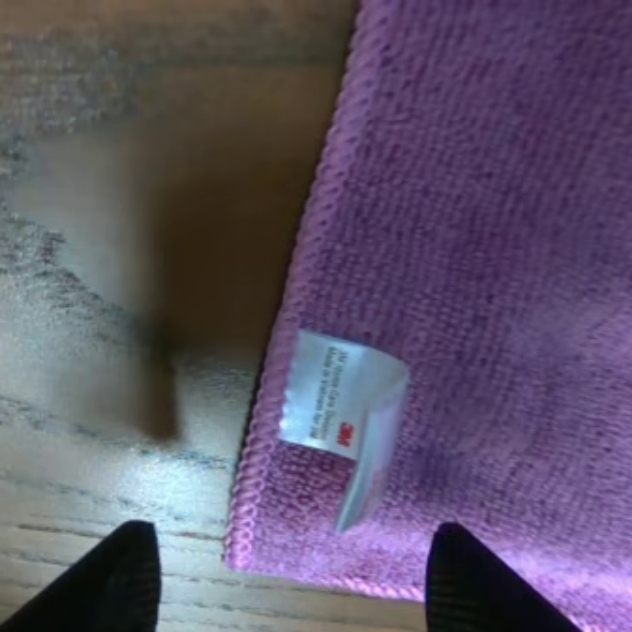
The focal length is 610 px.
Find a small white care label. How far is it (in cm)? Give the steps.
Location: (347, 381)
Edge pixels: (282, 420), (393, 447)
Apparent size = √((393 - 282)² + (447 - 420)²) = 114 px
True size ≈ 2.1 cm
Depth = focal length × true size / apparent size = 610 × 2.1 / 114 = 11.2 cm
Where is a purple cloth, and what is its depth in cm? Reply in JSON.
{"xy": [593, 227], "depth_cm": 10.3}
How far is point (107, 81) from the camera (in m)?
0.092
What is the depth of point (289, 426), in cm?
10.8
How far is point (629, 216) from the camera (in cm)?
10.4
